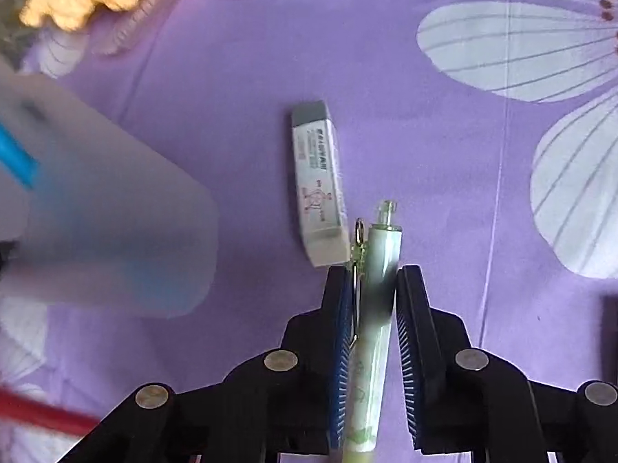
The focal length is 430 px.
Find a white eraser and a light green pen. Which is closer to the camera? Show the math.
White eraser: pixel (324, 228), depth ≈ 15.3 cm
Light green pen: pixel (385, 238), depth ≈ 11.9 cm
Compare the depths: 11.9 < 15.3
Closer to the camera: light green pen
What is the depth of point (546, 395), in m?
0.07
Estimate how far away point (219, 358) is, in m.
0.15
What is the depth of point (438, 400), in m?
0.07
